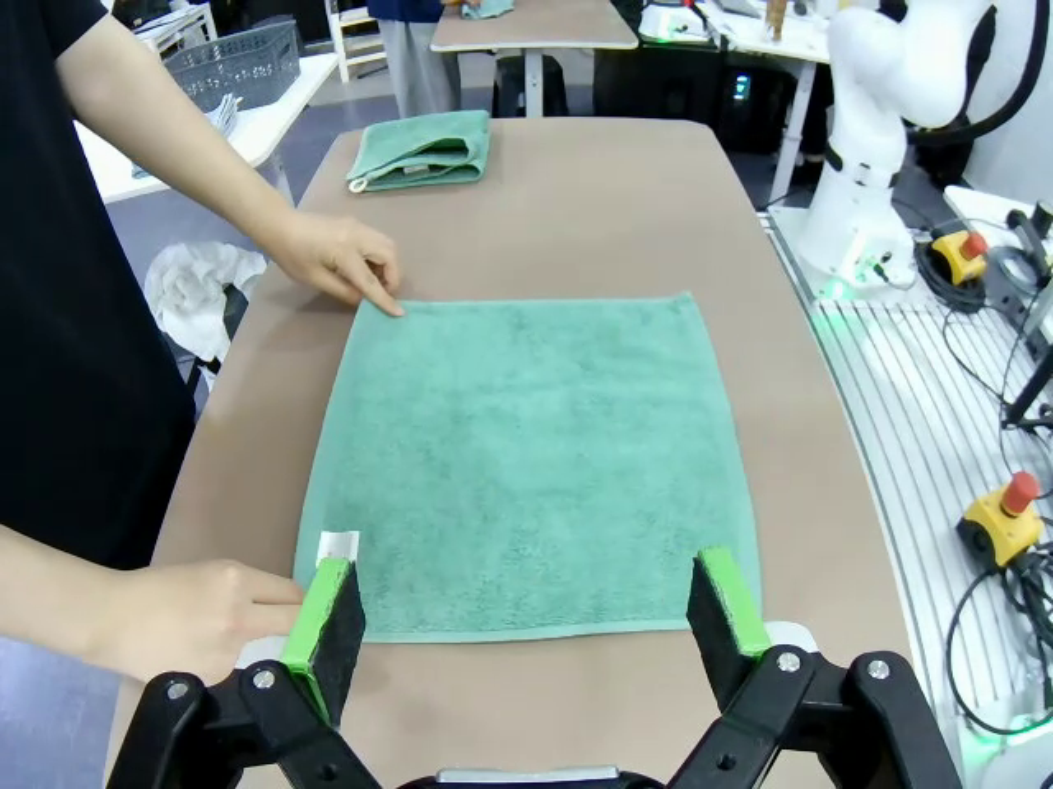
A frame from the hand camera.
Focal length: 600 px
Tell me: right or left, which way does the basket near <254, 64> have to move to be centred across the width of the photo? Right.
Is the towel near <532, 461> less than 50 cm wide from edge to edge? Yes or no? Yes.
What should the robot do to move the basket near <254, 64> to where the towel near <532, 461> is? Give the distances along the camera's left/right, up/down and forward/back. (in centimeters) Right 52.8 cm; down 70.3 cm; back 46.8 cm.
